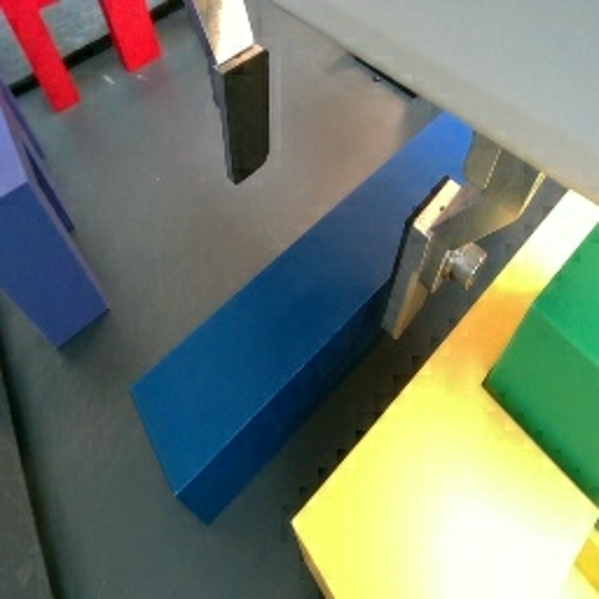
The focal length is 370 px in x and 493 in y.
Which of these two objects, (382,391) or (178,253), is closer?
(382,391)

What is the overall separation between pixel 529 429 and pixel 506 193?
0.160 ft

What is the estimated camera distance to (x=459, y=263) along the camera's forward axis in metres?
0.117

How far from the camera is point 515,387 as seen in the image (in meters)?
0.097

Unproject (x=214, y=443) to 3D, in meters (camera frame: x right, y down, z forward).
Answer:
(-0.026, 0.035, 0.121)

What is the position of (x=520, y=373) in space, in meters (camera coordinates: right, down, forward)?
(0.059, 0.014, 0.094)

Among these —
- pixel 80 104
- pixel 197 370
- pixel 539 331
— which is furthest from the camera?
pixel 80 104

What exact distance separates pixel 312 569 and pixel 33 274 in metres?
0.149

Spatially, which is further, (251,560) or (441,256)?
(251,560)

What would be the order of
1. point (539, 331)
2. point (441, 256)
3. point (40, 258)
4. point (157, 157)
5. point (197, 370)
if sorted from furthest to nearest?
point (157, 157) → point (40, 258) → point (197, 370) → point (441, 256) → point (539, 331)

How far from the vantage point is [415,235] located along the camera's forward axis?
0.368 feet

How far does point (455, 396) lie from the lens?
0.103 metres

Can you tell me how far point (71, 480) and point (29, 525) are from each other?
1.9cm

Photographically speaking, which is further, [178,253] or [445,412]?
[178,253]

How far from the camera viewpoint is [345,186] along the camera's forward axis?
0.222m

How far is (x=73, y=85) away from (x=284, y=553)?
321mm

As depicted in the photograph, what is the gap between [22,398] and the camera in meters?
0.177

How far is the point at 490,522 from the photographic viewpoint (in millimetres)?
88

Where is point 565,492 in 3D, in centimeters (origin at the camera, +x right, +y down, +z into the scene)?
(6.8, 3.5, 9.0)

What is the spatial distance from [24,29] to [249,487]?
0.917ft

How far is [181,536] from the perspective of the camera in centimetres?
14.3

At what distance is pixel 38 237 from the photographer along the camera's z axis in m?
0.156

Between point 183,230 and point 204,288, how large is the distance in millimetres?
38
